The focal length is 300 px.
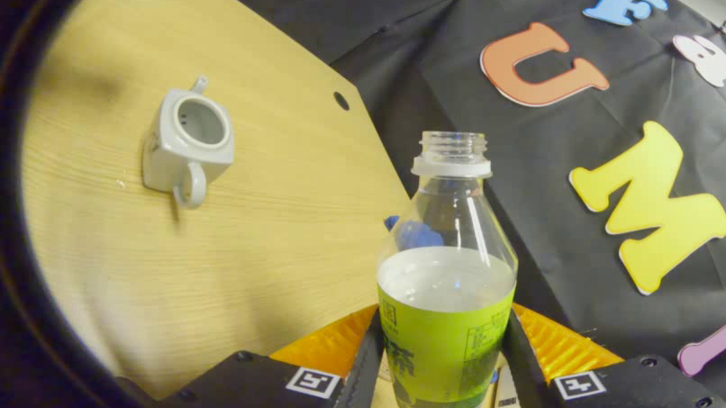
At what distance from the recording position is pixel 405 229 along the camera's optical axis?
0.116 meters

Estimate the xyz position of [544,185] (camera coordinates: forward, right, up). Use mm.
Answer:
(515, 376, 41)

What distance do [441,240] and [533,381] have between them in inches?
2.69

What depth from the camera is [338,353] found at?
0.323 ft

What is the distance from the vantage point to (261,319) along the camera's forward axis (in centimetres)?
21.8

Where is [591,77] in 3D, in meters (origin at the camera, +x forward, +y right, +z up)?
(0.500, 0.568, 0.378)

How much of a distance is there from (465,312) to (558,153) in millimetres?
595

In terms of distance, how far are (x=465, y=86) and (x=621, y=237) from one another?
0.569 metres

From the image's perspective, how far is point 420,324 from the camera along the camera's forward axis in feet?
0.327

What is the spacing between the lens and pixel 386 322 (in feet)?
0.380

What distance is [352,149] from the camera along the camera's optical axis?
611mm

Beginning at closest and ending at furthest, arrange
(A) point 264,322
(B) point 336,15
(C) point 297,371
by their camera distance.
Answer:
(C) point 297,371 → (A) point 264,322 → (B) point 336,15

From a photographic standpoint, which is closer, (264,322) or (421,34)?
(264,322)

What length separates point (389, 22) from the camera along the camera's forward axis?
0.833 m

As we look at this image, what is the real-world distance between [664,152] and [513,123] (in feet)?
1.289

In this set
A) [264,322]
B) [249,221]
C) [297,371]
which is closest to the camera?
[297,371]

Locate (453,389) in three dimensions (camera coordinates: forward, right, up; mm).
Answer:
(107, 34, -102)

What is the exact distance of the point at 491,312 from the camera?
0.094 m

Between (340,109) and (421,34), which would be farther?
(421,34)

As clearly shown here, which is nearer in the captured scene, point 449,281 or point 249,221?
point 449,281

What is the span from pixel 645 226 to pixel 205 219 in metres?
0.722

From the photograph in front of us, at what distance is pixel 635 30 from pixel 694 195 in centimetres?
66.4

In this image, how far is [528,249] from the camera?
503 mm
